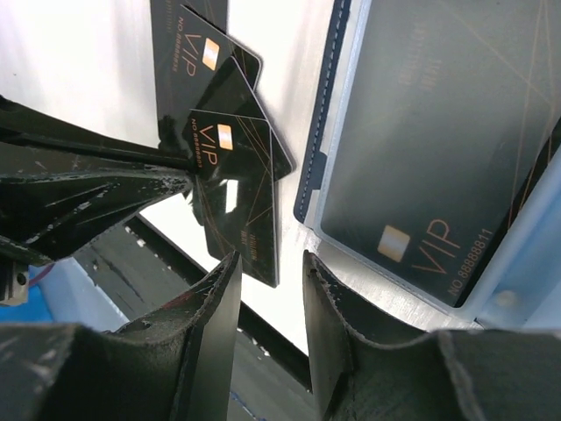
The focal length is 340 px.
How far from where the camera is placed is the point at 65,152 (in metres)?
0.14

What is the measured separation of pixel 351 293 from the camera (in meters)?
0.10

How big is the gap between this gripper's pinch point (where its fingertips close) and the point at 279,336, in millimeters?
67

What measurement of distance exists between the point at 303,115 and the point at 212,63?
51 mm

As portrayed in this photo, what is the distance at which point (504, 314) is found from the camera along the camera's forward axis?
9.6 cm

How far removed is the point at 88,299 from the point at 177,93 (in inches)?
13.02

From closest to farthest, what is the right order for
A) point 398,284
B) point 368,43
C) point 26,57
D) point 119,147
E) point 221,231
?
1. point 368,43
2. point 398,284
3. point 119,147
4. point 221,231
5. point 26,57

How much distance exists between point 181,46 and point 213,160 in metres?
0.05

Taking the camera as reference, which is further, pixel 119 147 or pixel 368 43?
pixel 119 147

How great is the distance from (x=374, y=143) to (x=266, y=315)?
0.12 meters

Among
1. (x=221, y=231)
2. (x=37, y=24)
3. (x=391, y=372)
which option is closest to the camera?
(x=391, y=372)

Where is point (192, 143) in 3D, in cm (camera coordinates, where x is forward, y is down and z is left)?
(17.6, -3.6, 4.5)

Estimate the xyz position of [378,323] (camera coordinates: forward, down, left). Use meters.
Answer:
(0.076, 0.025, -0.022)

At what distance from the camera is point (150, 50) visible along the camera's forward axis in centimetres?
17.4

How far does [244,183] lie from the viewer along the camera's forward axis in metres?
0.16

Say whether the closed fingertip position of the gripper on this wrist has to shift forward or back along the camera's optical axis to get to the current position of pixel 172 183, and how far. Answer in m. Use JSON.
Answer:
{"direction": "forward", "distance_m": 0.021}

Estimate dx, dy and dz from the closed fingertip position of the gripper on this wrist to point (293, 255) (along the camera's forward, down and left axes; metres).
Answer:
(0.011, -0.001, -0.010)

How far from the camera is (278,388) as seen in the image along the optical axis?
8.16 inches

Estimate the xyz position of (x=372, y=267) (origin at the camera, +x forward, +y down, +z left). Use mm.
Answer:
(121, 19, -32)

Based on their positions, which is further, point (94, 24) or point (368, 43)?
point (94, 24)

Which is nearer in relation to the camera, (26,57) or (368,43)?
(368,43)

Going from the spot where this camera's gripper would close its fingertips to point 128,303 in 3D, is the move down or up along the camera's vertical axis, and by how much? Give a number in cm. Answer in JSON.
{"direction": "down", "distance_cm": 6.1}

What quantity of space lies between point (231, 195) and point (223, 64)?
0.06 meters

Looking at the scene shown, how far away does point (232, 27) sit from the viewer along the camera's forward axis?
135 mm

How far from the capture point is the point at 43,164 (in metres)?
0.13

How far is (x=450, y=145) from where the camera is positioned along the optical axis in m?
0.09

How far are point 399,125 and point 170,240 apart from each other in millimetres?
183
